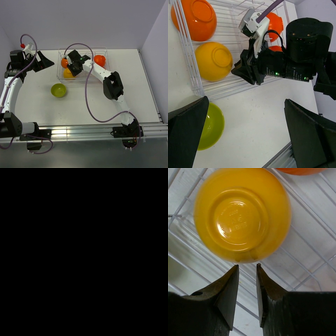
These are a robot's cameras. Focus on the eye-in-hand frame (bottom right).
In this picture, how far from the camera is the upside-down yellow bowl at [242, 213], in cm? About 11.5 cm from the camera.
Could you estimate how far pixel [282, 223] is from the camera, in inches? Looks like 4.9 in.
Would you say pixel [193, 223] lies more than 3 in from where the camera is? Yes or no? Yes
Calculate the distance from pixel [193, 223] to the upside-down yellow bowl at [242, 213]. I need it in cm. ~11.0 cm
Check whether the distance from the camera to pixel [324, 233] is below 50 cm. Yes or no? Yes
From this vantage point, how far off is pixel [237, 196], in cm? Looks like 11.1 cm.
